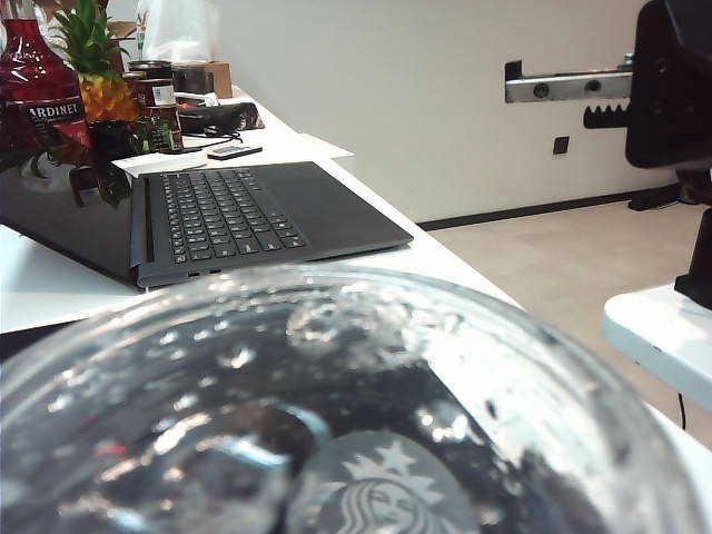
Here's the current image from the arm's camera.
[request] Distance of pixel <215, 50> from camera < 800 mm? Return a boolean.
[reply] False
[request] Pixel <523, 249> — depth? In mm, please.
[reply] Approximately 2468 mm.
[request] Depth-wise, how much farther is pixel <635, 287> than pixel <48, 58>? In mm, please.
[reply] Approximately 1548 mm.
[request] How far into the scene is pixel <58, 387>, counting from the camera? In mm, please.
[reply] Approximately 260 mm.
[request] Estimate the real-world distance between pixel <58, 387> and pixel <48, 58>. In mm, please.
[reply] Approximately 460 mm.
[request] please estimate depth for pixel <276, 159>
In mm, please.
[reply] Approximately 720 mm.
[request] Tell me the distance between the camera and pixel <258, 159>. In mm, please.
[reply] Approximately 724 mm.
